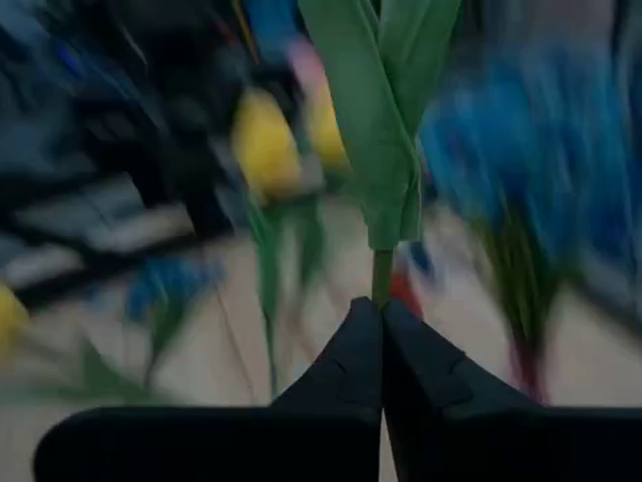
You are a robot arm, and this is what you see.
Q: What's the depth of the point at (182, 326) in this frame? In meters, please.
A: 0.584 meters
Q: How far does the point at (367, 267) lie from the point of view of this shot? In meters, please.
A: 0.611 meters
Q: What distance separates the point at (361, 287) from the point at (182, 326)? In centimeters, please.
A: 24.4 centimeters
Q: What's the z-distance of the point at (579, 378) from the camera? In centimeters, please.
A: 41.6 centimeters
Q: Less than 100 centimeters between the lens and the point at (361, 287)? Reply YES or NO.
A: YES
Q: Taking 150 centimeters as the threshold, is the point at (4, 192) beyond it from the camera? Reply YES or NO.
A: NO
